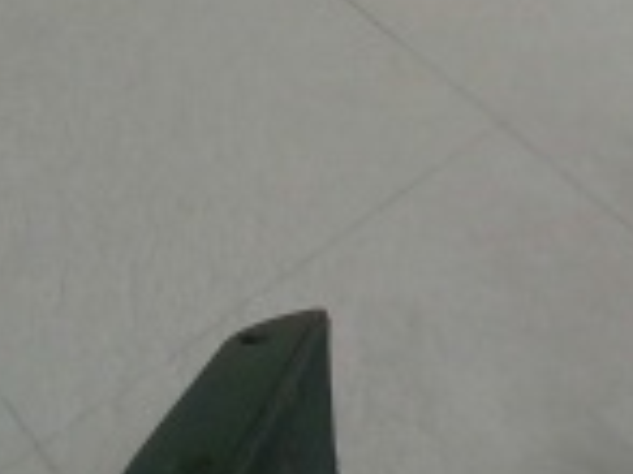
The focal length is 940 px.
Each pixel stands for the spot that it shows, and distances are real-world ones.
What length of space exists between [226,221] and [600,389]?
0.07 metres

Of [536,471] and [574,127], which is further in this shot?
[574,127]

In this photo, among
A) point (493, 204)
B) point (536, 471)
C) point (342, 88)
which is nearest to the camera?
point (536, 471)

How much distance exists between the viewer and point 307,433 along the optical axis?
0.09 metres

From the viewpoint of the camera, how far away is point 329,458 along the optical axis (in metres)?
0.10

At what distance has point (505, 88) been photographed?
176mm

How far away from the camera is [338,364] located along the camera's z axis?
0.15 m

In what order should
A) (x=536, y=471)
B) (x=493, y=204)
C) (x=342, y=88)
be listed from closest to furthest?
(x=536, y=471) < (x=493, y=204) < (x=342, y=88)

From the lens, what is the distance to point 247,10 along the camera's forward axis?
19.7 cm

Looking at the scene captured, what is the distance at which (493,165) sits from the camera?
6.53 inches

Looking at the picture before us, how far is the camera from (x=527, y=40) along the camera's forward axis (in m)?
0.18

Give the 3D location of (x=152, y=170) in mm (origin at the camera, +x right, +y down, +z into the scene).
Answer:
(-28, -11, 176)

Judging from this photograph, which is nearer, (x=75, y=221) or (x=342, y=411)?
(x=342, y=411)

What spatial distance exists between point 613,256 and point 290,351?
0.08m

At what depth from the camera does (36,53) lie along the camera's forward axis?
0.20 meters

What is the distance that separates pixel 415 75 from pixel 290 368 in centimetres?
10.5

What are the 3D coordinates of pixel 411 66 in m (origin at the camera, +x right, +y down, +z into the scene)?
(0.019, -0.032, 0.182)

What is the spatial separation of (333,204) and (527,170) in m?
0.04

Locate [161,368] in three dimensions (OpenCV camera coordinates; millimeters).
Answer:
(-23, 21, 152)

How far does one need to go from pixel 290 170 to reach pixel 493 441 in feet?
0.21

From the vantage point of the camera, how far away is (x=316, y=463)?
0.305 ft

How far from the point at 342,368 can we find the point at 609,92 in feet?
0.24
